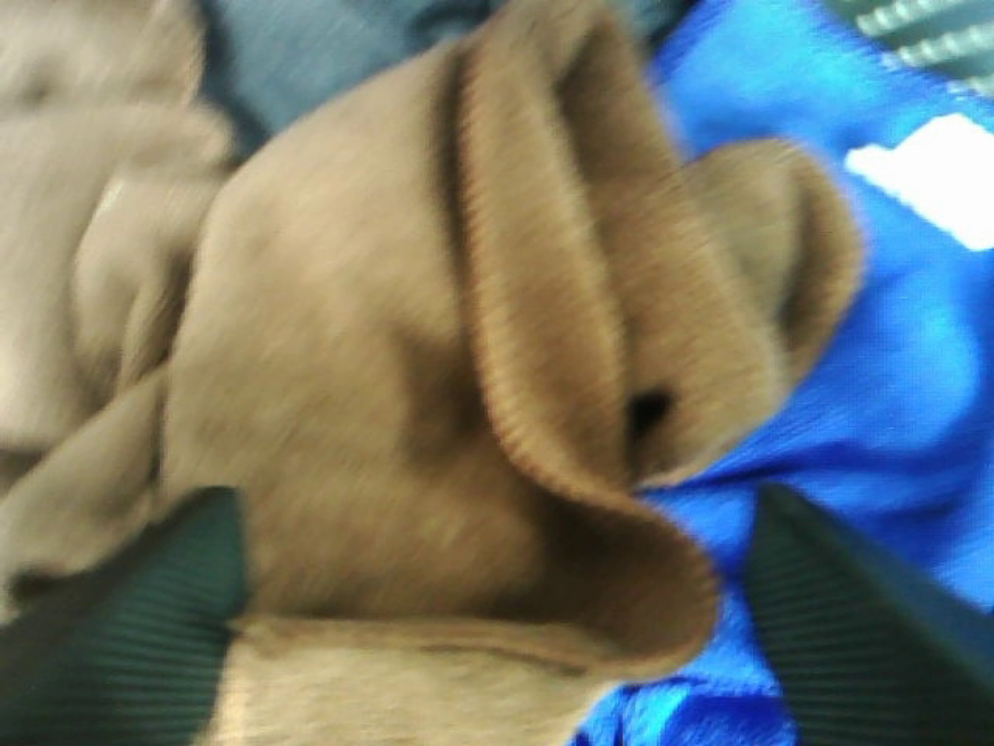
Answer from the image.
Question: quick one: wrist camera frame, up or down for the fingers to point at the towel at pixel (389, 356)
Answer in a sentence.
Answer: It has to go up to point at the towel at pixel (389, 356).

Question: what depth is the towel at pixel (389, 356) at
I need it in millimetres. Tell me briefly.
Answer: Close to 125mm.

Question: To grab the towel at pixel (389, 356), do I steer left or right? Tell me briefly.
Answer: Left for the towel at pixel (389, 356).

